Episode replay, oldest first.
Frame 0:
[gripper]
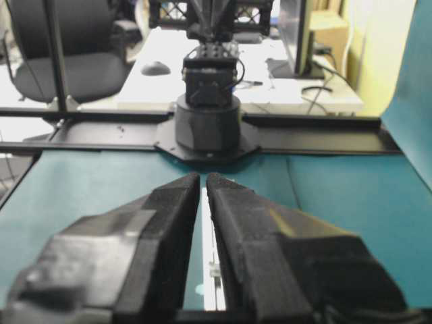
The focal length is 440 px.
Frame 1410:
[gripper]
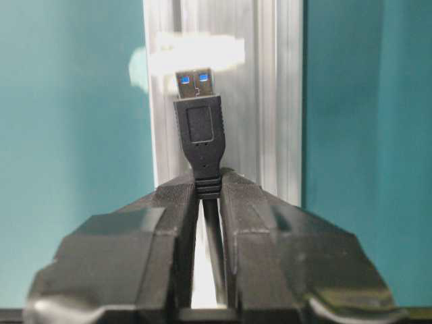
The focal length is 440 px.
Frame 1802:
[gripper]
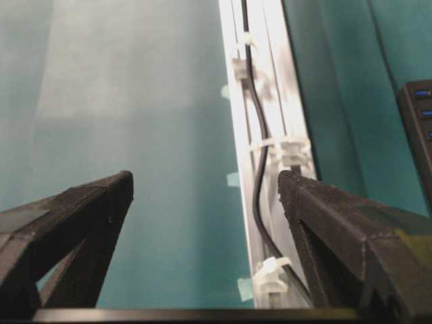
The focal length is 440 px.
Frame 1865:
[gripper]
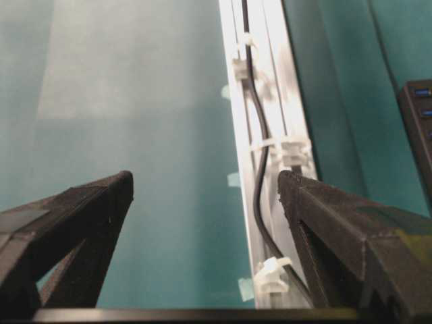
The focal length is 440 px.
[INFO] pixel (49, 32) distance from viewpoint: 459mm
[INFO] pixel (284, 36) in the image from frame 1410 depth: 184mm
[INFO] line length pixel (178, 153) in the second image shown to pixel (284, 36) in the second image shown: 67mm
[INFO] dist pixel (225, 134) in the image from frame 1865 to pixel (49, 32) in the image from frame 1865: 225mm
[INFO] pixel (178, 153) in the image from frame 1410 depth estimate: 190mm
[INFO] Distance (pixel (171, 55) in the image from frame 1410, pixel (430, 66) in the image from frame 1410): 115mm
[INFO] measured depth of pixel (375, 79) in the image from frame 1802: 403mm
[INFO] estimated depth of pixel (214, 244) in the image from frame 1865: 348mm
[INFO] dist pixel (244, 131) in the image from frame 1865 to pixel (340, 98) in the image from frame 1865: 97mm
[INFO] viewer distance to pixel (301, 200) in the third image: 127mm
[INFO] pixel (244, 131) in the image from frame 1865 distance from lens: 373mm
